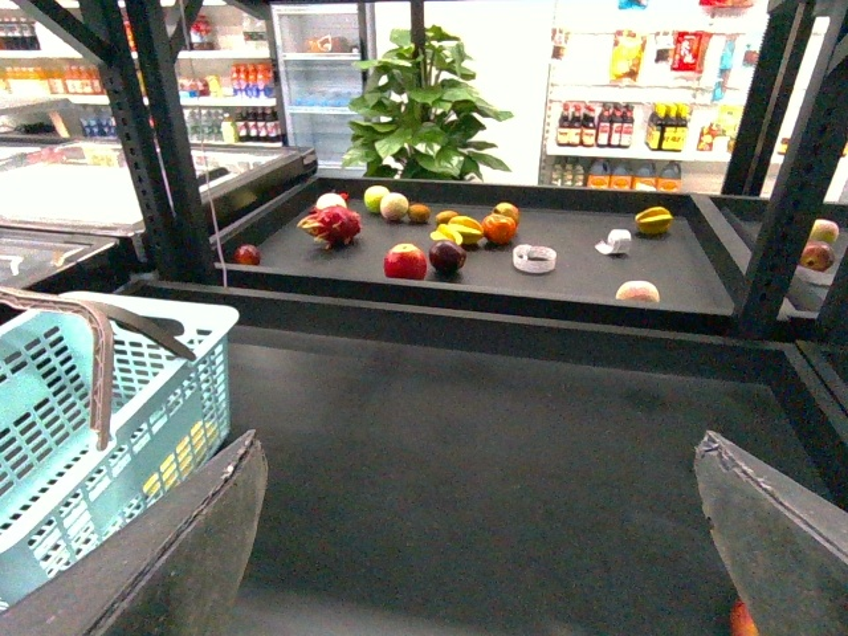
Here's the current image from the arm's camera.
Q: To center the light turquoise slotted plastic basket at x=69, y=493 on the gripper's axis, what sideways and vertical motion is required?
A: left: 290 mm, then down: 252 mm
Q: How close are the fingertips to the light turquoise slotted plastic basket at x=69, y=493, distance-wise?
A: 440 mm
